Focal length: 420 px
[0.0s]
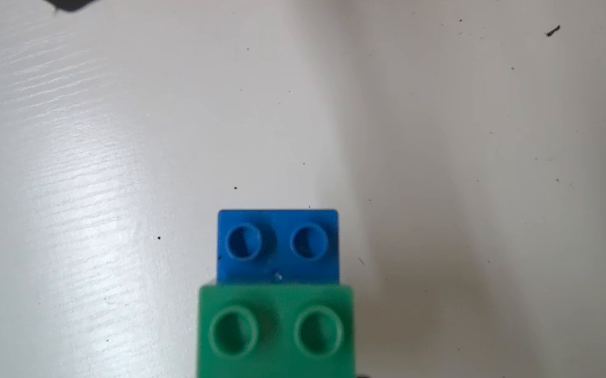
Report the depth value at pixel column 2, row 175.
In this image, the depth of pixel column 2, row 175 is roughly 20.3 centimetres.
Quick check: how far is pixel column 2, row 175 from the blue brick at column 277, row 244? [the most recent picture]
The Euclidean distance from pixel column 2, row 175 to the blue brick at column 277, row 244 measures 18.5 centimetres.
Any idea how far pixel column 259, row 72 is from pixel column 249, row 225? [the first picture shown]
In the real scene, pixel column 259, row 72 and pixel column 249, row 225 are separated by 13.5 centimetres, point to point.
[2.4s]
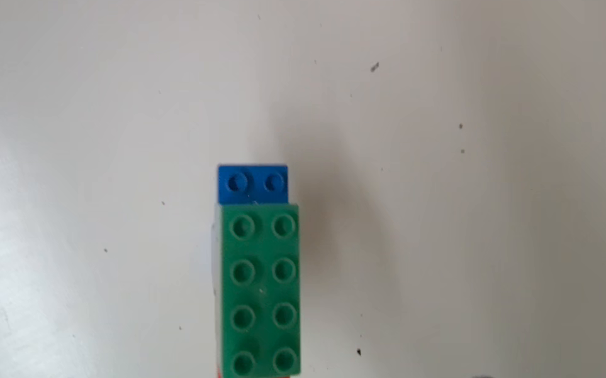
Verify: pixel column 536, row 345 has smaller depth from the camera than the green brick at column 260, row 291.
no
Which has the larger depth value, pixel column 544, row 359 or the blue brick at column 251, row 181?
In terms of distance to the camera, between pixel column 544, row 359 and the blue brick at column 251, row 181 the larger belongs to pixel column 544, row 359.
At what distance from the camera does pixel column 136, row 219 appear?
In this image, the depth of pixel column 136, row 219 is roughly 25.9 centimetres.
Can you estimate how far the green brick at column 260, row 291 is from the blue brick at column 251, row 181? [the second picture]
The real-world distance between the blue brick at column 251, row 181 and the green brick at column 260, row 291 is approximately 3.9 centimetres.
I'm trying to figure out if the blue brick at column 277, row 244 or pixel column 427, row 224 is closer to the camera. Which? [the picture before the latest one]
Comparing the blue brick at column 277, row 244 and pixel column 427, row 224, the smaller distance from the camera belongs to the blue brick at column 277, row 244.
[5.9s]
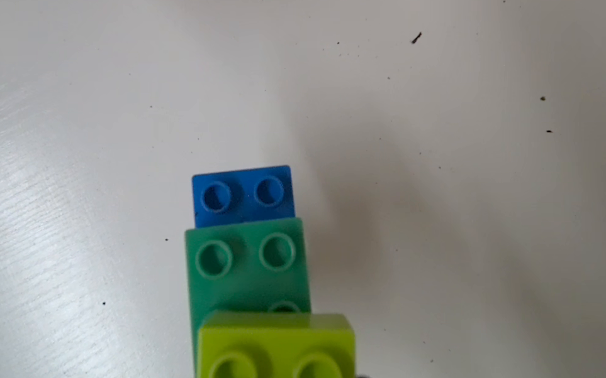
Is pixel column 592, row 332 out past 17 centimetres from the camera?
yes
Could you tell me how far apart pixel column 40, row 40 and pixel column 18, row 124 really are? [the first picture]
In the real scene, pixel column 40, row 40 and pixel column 18, row 124 are separated by 4.3 centimetres, point to point.
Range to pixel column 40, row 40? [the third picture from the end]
Pixel column 40, row 40 sits 20.9 centimetres from the camera.
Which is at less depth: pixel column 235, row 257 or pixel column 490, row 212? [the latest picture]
Of the two, pixel column 235, row 257 and pixel column 490, row 212, the one nearest the camera is pixel column 235, row 257.
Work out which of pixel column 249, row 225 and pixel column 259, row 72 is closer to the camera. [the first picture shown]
Between pixel column 249, row 225 and pixel column 259, row 72, the one closer to the camera is pixel column 249, row 225.
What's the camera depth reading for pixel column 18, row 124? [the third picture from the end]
Measured from the camera, pixel column 18, row 124 is 20.5 centimetres away.
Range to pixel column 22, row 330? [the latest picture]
The distance from the camera to pixel column 22, row 330 is 20.8 centimetres.
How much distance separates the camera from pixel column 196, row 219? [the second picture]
In camera coordinates, pixel column 196, row 219 has a depth of 26.9 centimetres.
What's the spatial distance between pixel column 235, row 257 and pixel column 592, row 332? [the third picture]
The Euclidean distance from pixel column 235, row 257 to pixel column 592, row 332 measures 23.5 centimetres.
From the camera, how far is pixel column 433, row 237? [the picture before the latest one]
The z-distance from the camera to pixel column 433, row 237 is 31.6 centimetres.
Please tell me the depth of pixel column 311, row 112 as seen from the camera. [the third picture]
The depth of pixel column 311, row 112 is 23.3 centimetres.
